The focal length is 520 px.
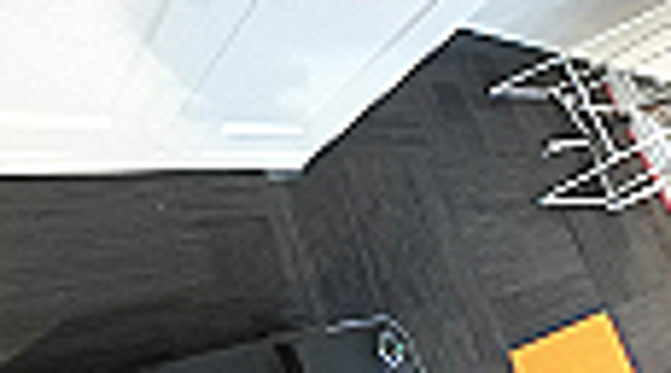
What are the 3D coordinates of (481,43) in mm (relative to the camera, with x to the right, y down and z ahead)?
(613, -599, 2186)

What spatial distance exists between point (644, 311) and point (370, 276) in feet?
4.20

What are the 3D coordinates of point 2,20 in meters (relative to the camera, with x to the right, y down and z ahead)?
(-0.388, -0.194, 0.628)

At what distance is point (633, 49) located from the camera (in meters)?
2.54

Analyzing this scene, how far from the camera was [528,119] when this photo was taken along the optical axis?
6.894ft

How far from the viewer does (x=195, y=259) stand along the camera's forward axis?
1055mm

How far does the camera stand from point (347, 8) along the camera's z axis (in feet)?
2.61

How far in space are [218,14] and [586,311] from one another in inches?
60.94

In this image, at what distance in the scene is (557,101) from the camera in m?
2.34

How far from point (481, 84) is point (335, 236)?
3.515 ft

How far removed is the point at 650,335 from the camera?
186.7 centimetres

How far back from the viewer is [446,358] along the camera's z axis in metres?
1.29

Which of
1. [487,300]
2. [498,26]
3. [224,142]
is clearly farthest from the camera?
[498,26]

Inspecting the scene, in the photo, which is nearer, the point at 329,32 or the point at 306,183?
the point at 329,32

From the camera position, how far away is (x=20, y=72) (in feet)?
2.35

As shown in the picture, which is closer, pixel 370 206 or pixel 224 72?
pixel 224 72

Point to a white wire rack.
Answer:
(633,131)

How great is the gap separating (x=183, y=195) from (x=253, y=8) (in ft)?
1.63
